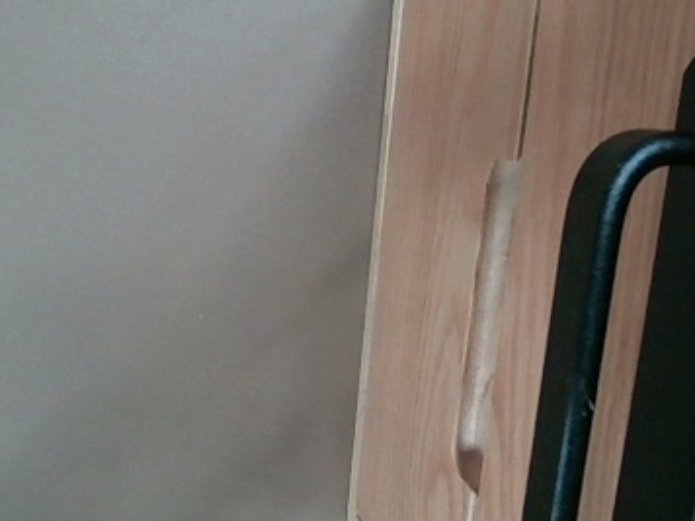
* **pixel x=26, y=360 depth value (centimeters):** 38.4
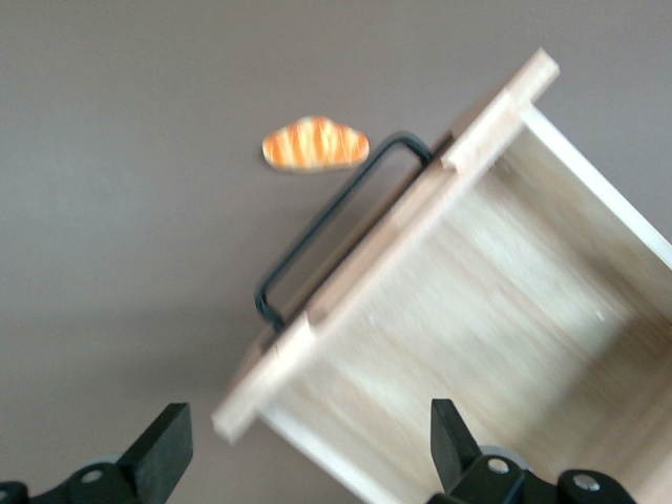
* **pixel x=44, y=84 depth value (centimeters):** 51.2
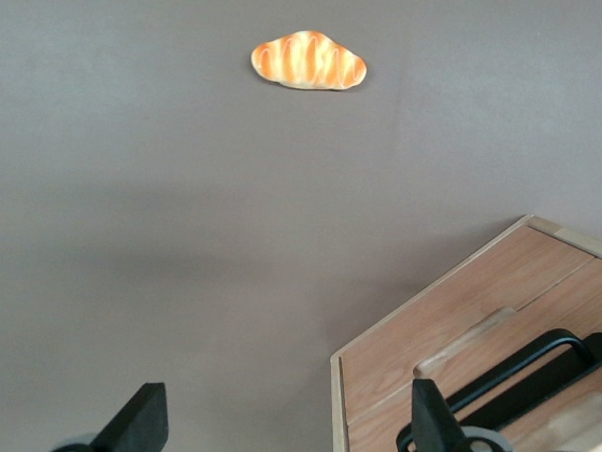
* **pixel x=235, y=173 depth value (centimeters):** 54.4
